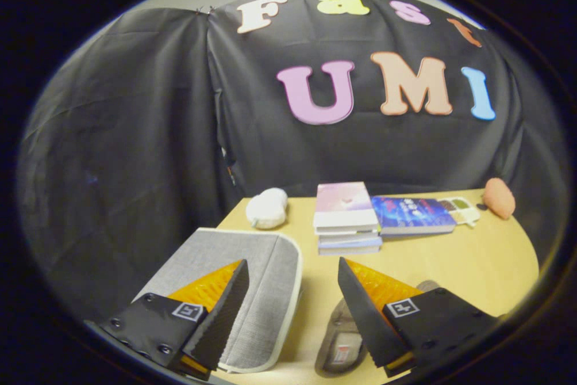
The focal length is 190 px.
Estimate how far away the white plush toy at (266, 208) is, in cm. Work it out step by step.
Physical size ≈ 13.6 cm
Edge pixels: (246, 208), (285, 208)
Size in the image = 285 - 246 = 39 px
Depth = focal length · physical size / size in the image = 190 · 13.6 / 39 = 66.3 cm
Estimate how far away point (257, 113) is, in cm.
83.8
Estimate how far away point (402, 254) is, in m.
0.440
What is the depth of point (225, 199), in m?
0.930
